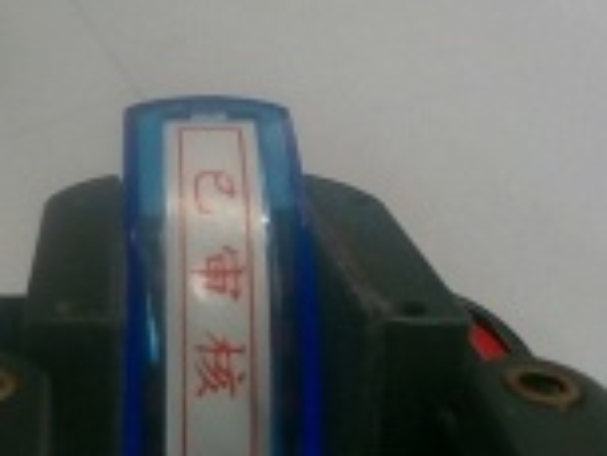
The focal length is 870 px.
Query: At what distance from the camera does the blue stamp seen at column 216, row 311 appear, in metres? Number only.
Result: 0.089
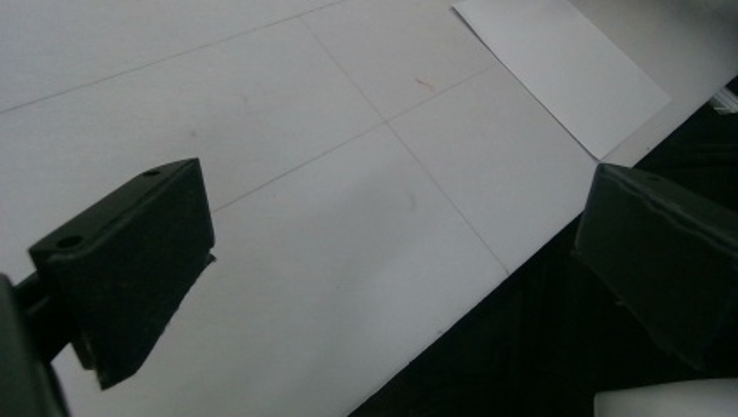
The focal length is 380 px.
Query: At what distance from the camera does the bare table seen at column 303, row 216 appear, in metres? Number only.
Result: 0.185
